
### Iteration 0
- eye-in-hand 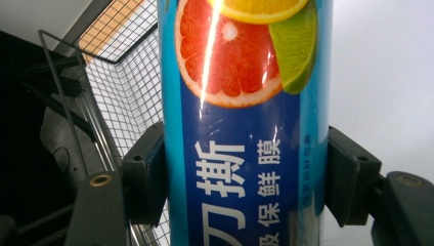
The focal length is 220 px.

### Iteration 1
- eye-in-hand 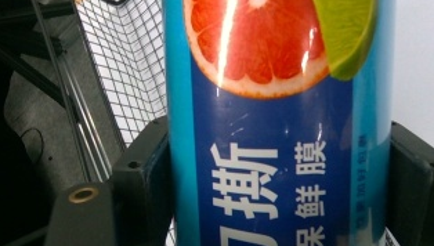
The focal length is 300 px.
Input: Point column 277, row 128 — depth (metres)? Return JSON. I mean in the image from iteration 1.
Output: {"result_m": 0.06}
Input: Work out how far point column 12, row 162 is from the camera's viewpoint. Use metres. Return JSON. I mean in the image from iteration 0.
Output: {"result_m": 1.07}
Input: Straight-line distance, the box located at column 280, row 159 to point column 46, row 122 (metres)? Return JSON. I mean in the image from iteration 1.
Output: {"result_m": 1.46}
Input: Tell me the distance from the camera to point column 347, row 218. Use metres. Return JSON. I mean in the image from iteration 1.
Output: {"result_m": 0.06}
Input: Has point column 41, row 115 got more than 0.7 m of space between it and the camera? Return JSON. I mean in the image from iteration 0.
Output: {"result": true}
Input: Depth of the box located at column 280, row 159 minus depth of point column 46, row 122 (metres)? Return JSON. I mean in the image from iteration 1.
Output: {"result_m": -1.27}
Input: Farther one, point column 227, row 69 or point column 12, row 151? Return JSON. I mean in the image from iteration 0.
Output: {"result": "point column 12, row 151"}
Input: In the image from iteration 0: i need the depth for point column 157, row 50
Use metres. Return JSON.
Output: {"result_m": 0.34}
